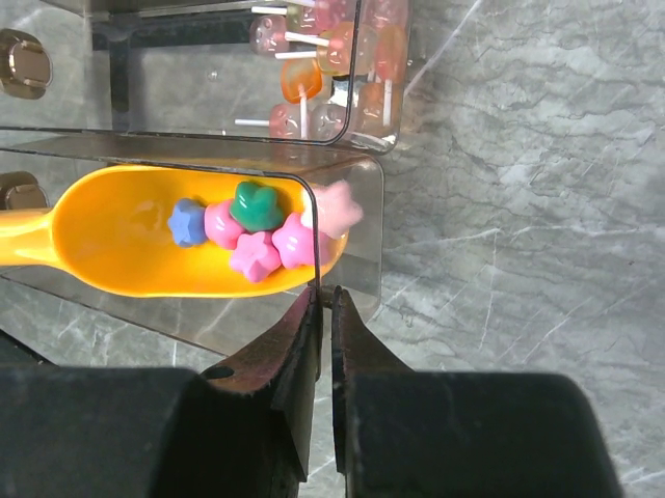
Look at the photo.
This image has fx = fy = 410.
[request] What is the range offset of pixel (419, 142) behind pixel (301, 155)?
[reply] 0.035 meters
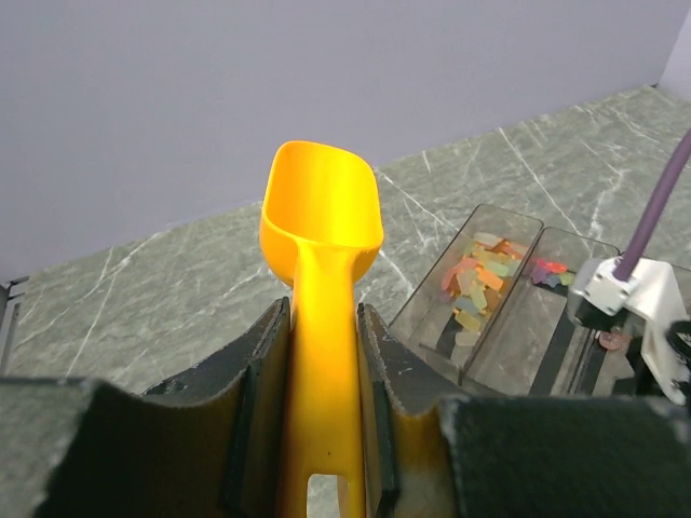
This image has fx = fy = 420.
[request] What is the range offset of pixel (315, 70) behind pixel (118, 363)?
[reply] 0.090 meters
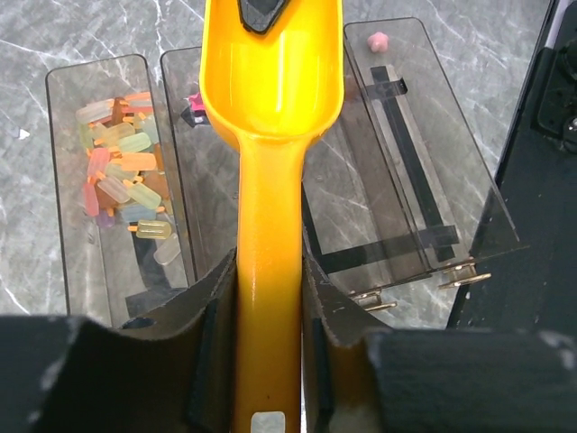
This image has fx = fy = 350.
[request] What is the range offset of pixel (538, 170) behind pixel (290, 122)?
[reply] 0.188 meters
